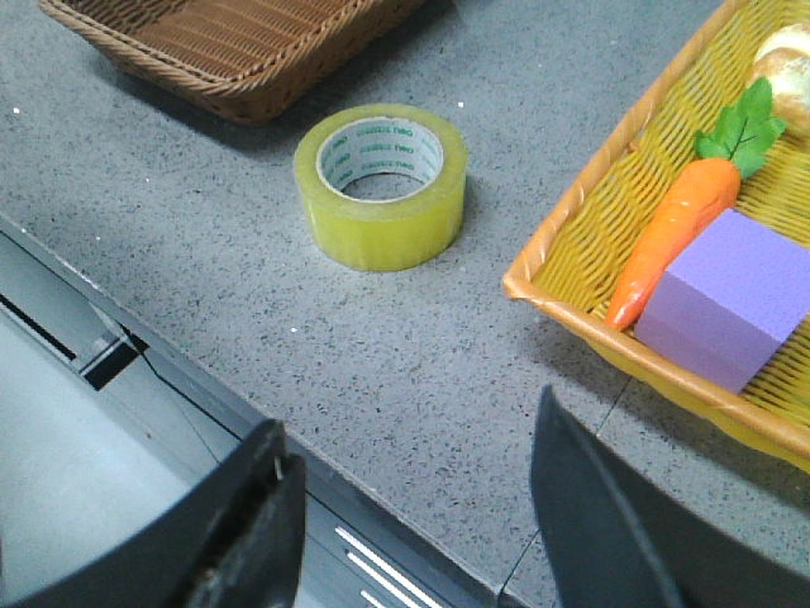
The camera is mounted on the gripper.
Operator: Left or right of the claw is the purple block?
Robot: right
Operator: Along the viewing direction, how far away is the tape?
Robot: 43.5 centimeters
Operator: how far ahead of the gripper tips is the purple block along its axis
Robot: 17.6 centimeters
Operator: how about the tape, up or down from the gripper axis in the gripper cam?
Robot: up
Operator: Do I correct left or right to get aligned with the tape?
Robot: left
